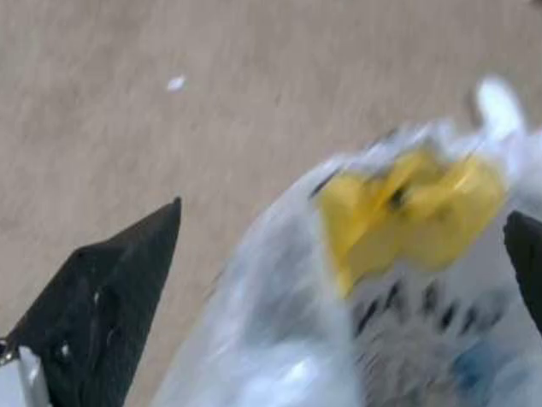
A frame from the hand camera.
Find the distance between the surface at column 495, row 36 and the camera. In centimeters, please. 78.3
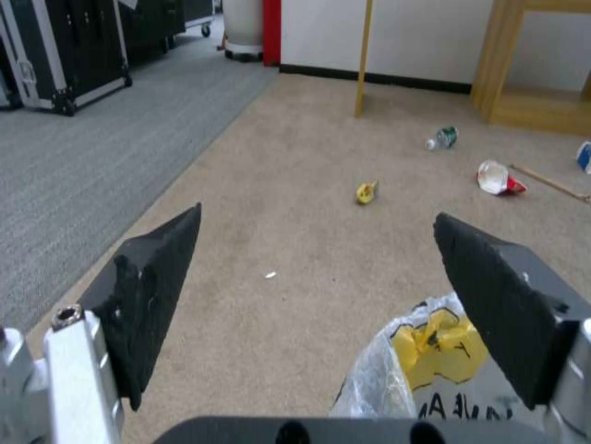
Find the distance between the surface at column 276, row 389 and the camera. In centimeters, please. 51.8
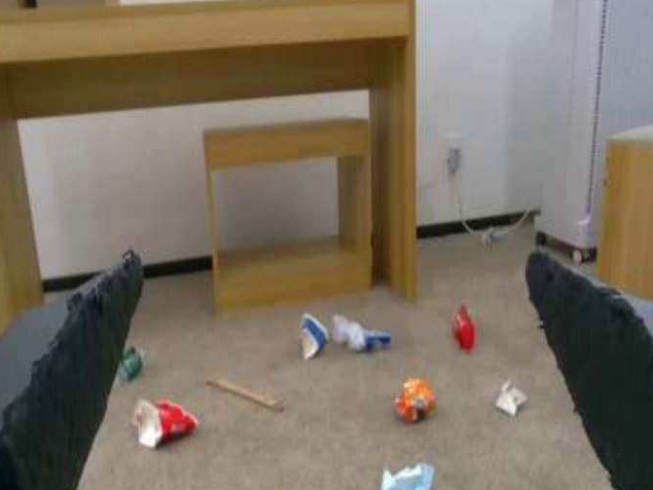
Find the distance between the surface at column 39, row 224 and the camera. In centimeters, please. 191.7
